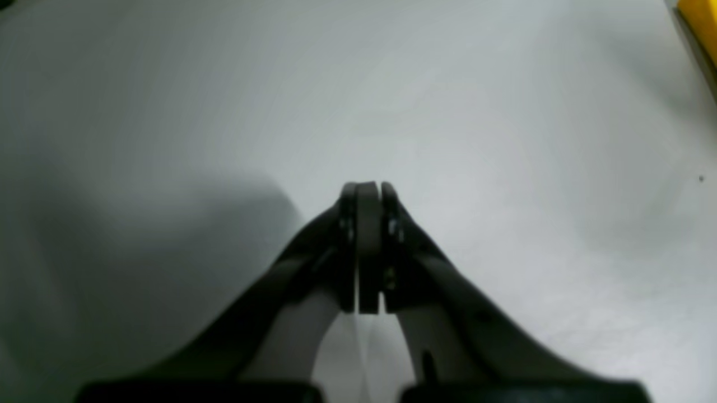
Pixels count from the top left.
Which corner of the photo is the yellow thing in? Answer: The yellow thing is in the top right corner.
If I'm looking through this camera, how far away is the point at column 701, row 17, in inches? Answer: Maybe 7 in.
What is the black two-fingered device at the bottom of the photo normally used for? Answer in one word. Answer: Gripping
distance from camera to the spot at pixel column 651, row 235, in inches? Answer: Depth: 6 in.
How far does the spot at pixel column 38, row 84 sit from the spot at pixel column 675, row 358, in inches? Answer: Around 16 in, point to point.
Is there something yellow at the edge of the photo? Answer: Yes, there is.
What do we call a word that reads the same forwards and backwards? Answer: A word that reads the same both ways is called a palindrome.
